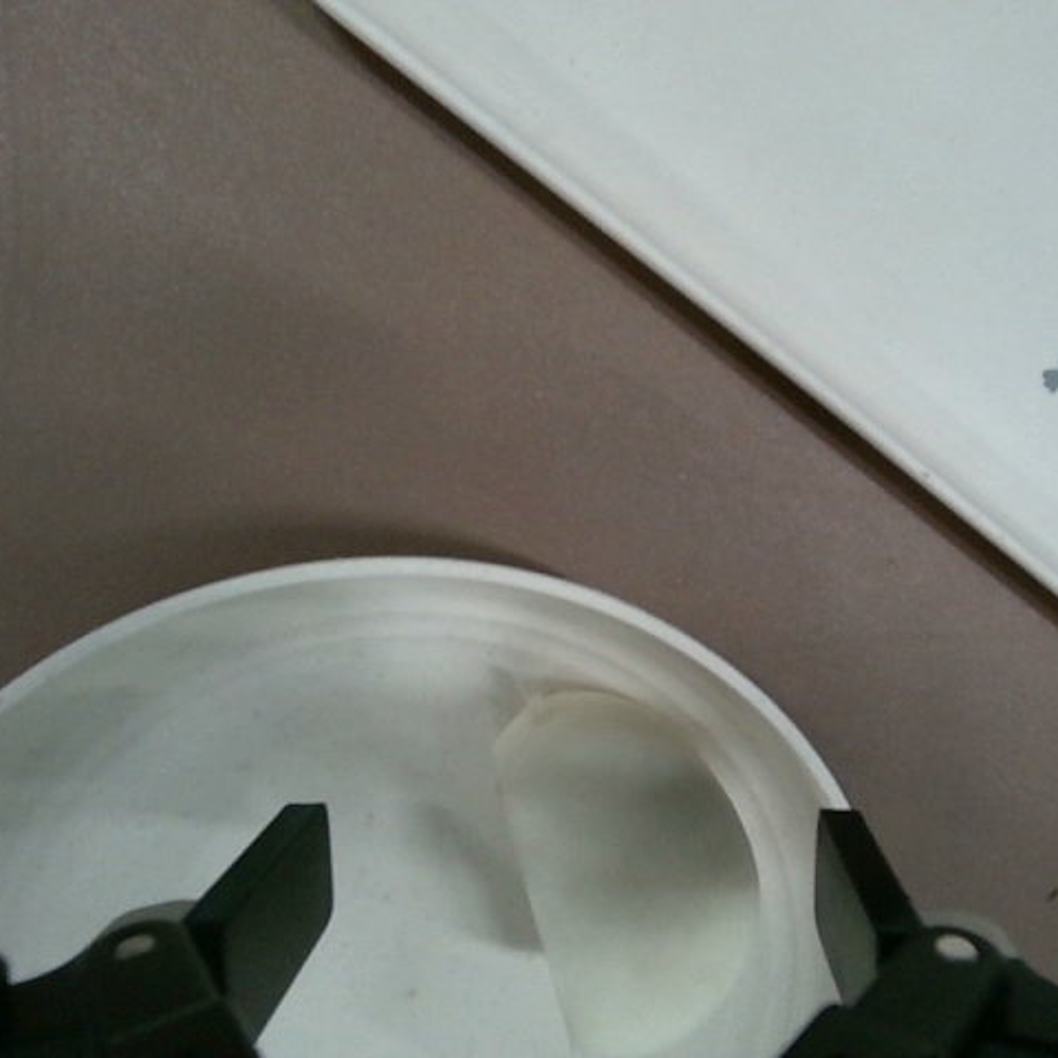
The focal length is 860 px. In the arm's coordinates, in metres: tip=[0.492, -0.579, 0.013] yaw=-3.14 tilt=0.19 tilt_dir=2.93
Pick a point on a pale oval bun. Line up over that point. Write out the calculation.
Pale oval bun: at (642, 882)
Going straight down, the gripper lands at: (572, 861)
Offset right in the image ≈ 0.014 m
Offset up in the image ≈ -0.005 m
Image right, in the arm's axes = (cos(yaw), sin(yaw)) = (cos(-3.14), sin(-3.14)) = (-1.000, -0.002)
Image up, in the arm's axes = (-sin(yaw), cos(yaw)) = (0.002, -1.000)
Move = offset right × image right + offset up × image up = 0.014 × (-1.000, -0.002) + (-0.005) × (0.002, -1.000) = (-0.014, 0.005) m
New position = tip + move = (0.492, -0.579) + (-0.014, 0.005) = (0.478, -0.574) m
Length of the move = √((-0.014)² + 0.005²) = 0.015 m
Lined up before the move (within 0.02 m)? 0.015 < 0.02, so yes
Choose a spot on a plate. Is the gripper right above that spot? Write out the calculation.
Plate: at (245, 706)
Going straight down, the gripper lands at: (572, 861)
Offset right in the image ≈ -0.060 m
Offset up in the image ≈ 0.032 m
Image right, in the arm's axes = (cos(yaw), sin(yaw)) = (cos(-3.14), sin(-3.14)) = (-1.000, -0.002)
Image up, in the arm's axes = (-sin(yaw), cos(yaw)) = (0.002, -1.000)
Move = offset right × image right + offset up × image up = -0.060 × (-1.000, -0.002) + 0.032 × (0.002, -1.000) = (0.060, -0.032) m
New position = tip + move = (0.492, -0.579) + (0.060, -0.032) = (0.552, -0.611) m
Length of the move = √(0.060² + (-0.032)²) = 0.068 m
Lined up (within 0.02 m)? 0.068 ≥ 0.02, so no
